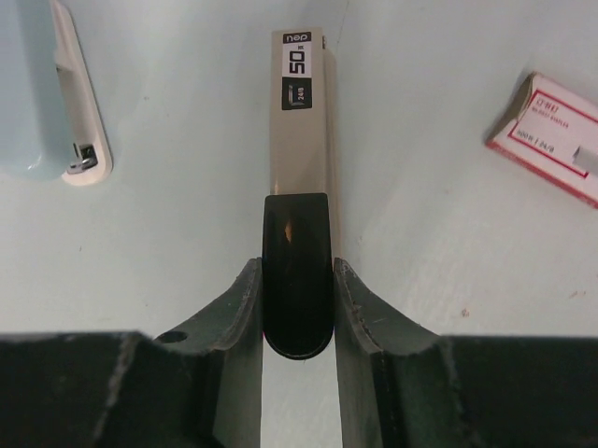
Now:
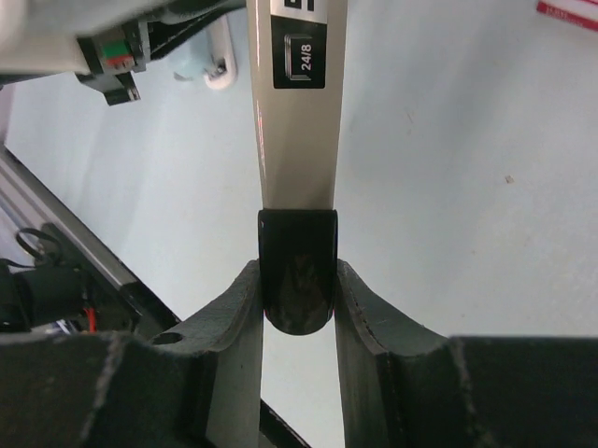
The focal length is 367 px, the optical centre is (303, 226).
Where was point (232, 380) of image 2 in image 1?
on the gripper
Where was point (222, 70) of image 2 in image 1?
[92, 161]
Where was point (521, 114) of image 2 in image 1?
[475, 247]
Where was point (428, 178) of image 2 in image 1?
hidden
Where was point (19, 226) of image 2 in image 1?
out of view
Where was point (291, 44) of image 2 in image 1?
moved
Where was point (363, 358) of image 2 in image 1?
on the gripper
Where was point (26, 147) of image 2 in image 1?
out of view
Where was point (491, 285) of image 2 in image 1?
hidden
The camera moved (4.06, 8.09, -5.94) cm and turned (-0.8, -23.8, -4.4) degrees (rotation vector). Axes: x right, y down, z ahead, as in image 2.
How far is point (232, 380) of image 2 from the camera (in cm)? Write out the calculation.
In image 1: it moves with the camera, so can't triangulate
Estimated depth ≈ 6.5 cm
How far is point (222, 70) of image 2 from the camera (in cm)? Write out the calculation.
In image 1: (92, 161)
Lens distortion: small
Without the rotation = (92, 161) rotated by (0.8, 23.8, 4.4) degrees = (268, 156)
Shift in y = 156 − 70 = 86 px
Pixels from centre = 156 − 226 = -70 px
Depth = (focal length × move down − pixels from centre × move ahead) ÷ shift = (367 × 8.09 − (-70) × (-5.94)) ÷ 86 = (2969.03 − 415.8) ÷ 86 = 2553.23 ÷ 86 = 29.7 cm
